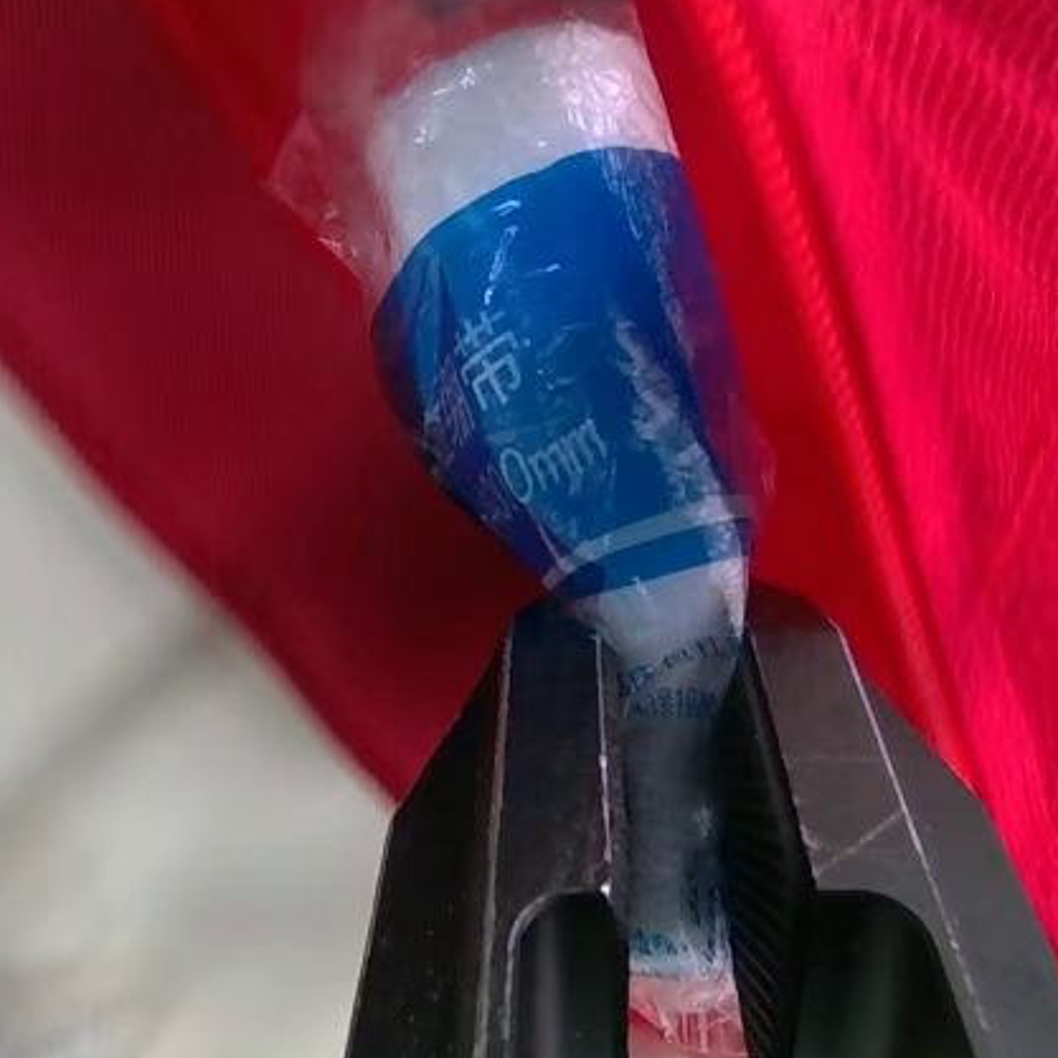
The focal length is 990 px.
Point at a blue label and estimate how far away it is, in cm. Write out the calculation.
Location: (549, 333)
Edges: (510, 184), (618, 585)
Apparent span = √((618 − 510)² + (585 − 184)²) = 415 px
Physical span ≈ 3.1 cm
Depth = focal length × physical span ÷ apparent span = 990 × 3.1 ÷ 415 = 7.4 cm
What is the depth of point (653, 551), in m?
0.073
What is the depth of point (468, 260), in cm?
7.4
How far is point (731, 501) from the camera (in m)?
0.074
